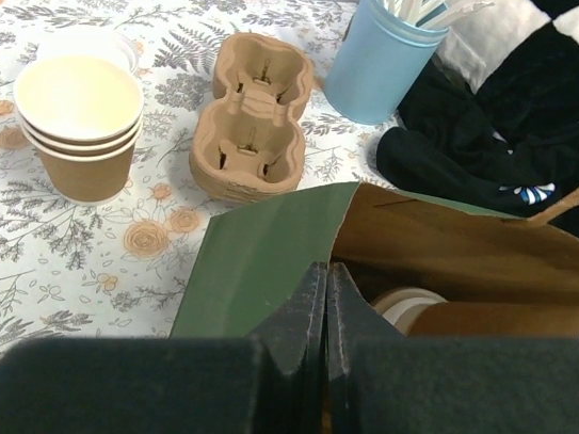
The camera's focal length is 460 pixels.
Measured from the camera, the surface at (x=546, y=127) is 546 mm away.
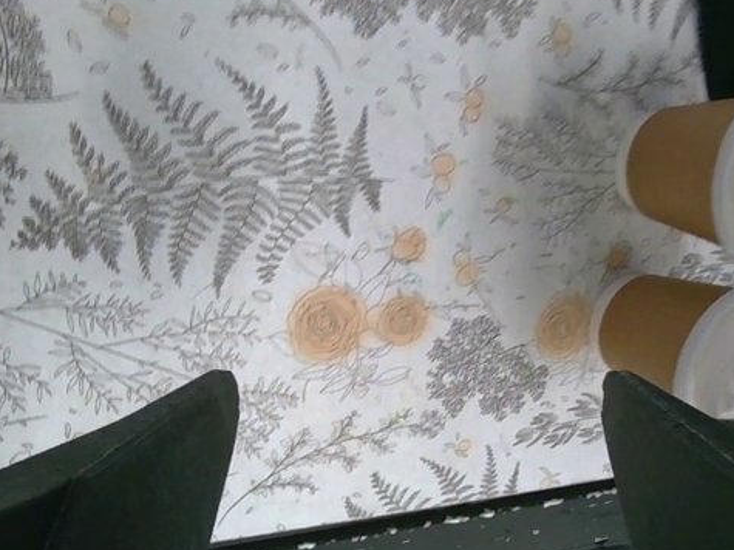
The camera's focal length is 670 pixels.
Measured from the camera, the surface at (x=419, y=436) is 369 mm away.
